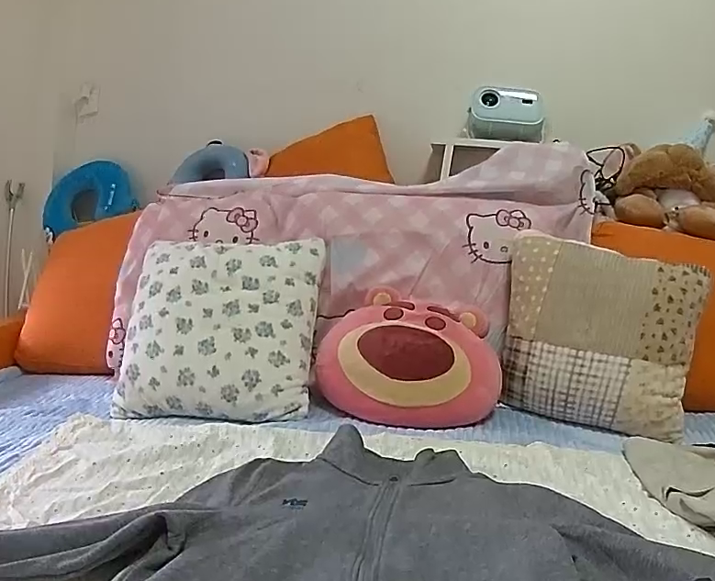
Operator: Estimate the distance from the camera to point <259, 155>. Answer in inches.
Robot: 59.0
Operator: Find the depth of point <586, 229>. Answer in inches.
Robot: 48.2
Operator: Distance from camera to point <416, 221> minus distance to point <530, 385>: what is it in inches?
Robot: 6.8
